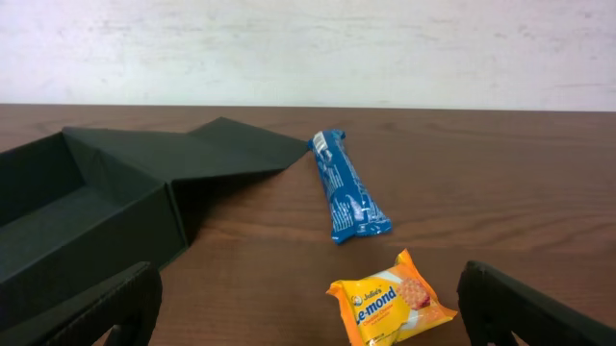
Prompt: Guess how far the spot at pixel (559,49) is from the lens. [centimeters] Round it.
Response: 53 cm

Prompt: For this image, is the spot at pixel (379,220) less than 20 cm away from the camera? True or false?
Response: false

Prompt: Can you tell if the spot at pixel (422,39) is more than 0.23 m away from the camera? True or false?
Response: true

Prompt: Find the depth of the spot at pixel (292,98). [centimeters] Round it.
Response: 61 cm

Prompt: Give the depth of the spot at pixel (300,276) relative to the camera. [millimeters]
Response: 279 mm

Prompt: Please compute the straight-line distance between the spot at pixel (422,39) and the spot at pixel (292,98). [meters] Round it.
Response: 0.25 m

